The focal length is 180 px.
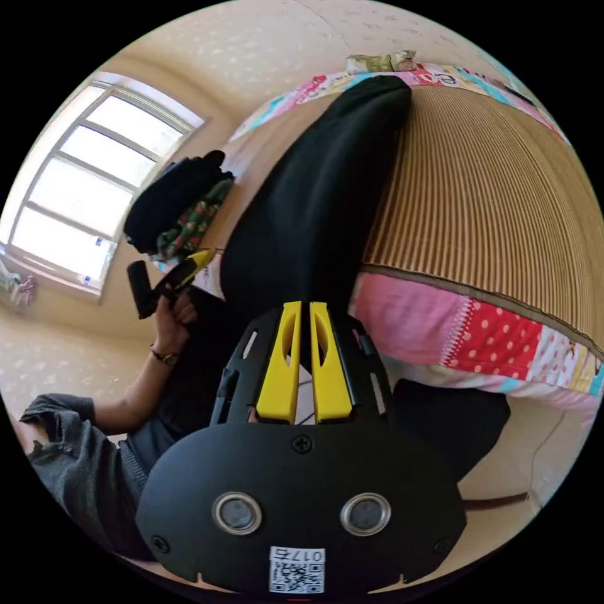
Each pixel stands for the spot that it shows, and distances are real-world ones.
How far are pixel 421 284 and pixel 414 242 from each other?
61 millimetres

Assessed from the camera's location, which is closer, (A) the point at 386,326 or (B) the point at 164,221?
(A) the point at 386,326

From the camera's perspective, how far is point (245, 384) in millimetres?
68

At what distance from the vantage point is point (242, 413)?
57mm

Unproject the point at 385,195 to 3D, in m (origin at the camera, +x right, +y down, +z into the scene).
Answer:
(0.144, -0.189, 0.240)

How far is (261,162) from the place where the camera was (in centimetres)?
51.4

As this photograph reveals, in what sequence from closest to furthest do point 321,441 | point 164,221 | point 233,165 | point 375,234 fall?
point 321,441 < point 375,234 < point 164,221 < point 233,165

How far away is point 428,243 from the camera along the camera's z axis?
0.19 m

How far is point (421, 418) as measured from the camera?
0.625ft

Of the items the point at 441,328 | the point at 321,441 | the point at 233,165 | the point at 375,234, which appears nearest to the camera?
the point at 321,441

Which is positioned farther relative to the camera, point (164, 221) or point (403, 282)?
point (164, 221)

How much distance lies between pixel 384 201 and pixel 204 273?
1.556 ft

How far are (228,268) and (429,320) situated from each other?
392mm

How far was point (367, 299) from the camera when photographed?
0.22 m

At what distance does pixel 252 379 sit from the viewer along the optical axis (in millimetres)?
70

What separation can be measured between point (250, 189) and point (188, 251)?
0.965ft

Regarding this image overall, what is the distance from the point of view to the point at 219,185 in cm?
54.0

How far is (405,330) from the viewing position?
19.0cm

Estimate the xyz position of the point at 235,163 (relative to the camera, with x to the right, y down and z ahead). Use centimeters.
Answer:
(-31.6, -71.4, 66.7)

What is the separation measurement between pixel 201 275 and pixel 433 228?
55.4 cm

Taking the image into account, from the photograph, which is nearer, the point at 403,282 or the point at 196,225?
the point at 403,282

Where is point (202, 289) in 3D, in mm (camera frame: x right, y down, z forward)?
(-301, -59, 502)

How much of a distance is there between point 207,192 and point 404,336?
74.1 centimetres
